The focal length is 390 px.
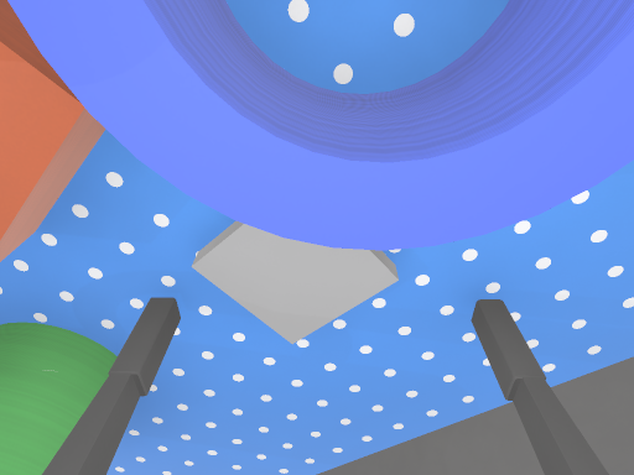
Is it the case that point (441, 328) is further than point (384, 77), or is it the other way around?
point (441, 328)

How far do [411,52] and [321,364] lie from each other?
0.411 ft

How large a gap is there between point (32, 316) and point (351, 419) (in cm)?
14.7

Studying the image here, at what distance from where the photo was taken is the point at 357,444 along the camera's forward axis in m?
0.204

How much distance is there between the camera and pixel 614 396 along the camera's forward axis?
1.530 feet

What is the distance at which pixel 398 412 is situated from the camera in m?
0.188

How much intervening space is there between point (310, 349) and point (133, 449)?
12.6 centimetres

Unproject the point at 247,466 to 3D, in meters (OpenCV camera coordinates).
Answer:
(-0.039, 0.128, 0.219)

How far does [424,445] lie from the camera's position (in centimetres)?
57.3

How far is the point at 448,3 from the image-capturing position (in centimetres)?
9.5

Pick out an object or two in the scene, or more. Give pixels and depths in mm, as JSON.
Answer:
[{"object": "tile", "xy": [292, 277], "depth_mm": 132}, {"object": "block", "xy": [35, 134], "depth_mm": 85}]

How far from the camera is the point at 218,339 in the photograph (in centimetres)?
16.2

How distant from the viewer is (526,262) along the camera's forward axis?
138 mm

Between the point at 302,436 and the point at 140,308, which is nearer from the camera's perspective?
the point at 140,308

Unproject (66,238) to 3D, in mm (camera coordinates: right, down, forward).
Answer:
(-87, 0, 136)

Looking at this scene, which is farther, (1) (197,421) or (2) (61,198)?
(1) (197,421)

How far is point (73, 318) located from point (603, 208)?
19.6cm

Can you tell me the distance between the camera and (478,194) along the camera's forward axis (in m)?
0.070
